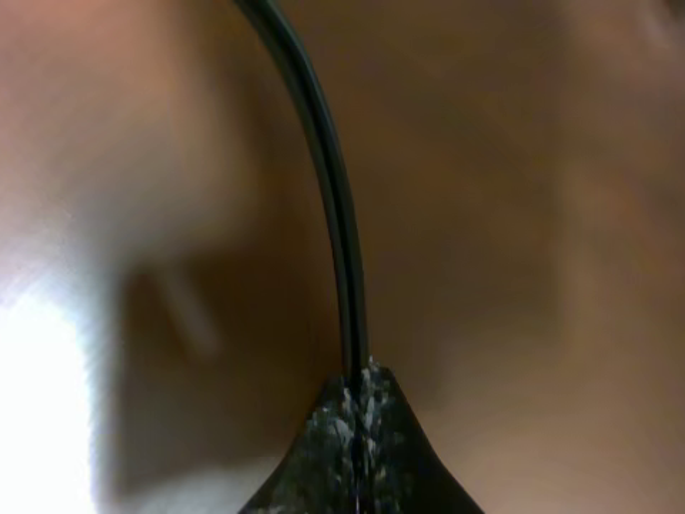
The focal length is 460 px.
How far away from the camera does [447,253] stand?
10.3cm

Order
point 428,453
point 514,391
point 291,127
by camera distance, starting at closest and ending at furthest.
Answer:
point 428,453 → point 291,127 → point 514,391

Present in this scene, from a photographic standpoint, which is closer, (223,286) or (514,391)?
(223,286)

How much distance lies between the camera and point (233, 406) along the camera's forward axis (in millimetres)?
95

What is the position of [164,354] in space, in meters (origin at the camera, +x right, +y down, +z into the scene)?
(-0.034, 0.019, 0.090)

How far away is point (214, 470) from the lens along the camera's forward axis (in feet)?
0.31

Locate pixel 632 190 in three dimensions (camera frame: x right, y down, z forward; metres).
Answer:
(0.072, -0.017, 0.114)

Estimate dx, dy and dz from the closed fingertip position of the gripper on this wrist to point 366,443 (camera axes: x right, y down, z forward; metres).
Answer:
(0.003, -0.006, -0.024)

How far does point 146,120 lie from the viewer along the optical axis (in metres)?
0.08

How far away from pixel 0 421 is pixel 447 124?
0.341 feet

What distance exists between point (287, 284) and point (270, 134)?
30mm

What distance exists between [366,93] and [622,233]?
0.07 meters

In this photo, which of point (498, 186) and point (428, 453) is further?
point (498, 186)

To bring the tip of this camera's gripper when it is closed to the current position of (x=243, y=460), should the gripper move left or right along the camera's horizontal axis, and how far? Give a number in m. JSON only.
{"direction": "left", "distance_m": 0.021}

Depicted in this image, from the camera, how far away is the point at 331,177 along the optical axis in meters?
0.09

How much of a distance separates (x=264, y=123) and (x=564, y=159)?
6.9cm

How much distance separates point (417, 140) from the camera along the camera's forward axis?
9.7 cm

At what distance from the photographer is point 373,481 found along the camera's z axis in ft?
0.20

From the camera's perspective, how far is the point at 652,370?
12.3 centimetres

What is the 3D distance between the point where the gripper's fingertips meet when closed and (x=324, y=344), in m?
0.02

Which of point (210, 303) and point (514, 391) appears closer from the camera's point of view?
point (210, 303)

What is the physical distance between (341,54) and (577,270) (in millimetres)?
75

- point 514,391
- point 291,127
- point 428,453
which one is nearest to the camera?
point 428,453

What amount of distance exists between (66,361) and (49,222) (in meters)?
0.03

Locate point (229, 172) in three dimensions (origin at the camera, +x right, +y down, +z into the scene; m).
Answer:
(-0.022, -0.016, 0.089)

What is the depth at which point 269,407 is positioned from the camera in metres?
0.10

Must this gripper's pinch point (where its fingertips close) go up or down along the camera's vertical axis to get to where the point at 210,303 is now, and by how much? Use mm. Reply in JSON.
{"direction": "up", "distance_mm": 25}
